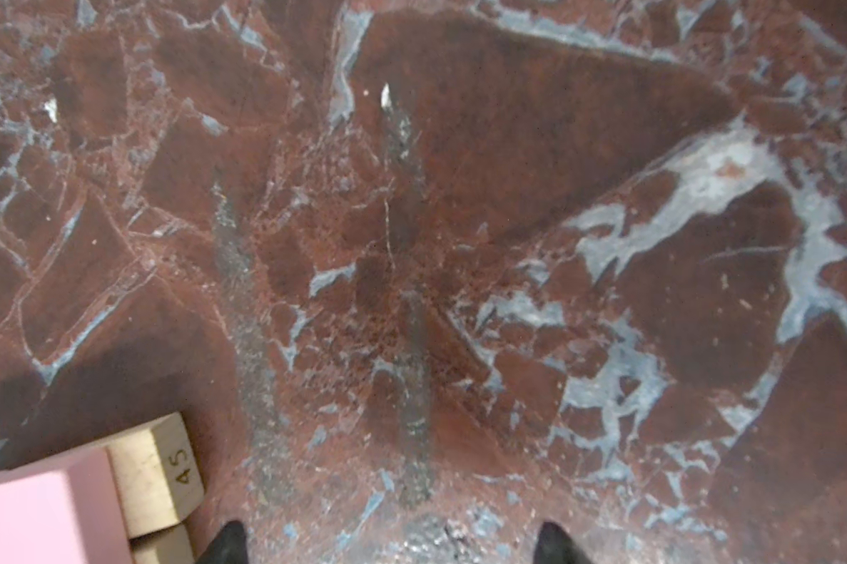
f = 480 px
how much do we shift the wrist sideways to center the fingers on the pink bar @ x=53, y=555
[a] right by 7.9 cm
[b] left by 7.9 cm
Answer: [b]
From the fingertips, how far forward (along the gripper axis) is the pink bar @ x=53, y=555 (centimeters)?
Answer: 1.4 cm
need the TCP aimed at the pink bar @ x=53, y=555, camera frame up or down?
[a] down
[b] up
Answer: [a]
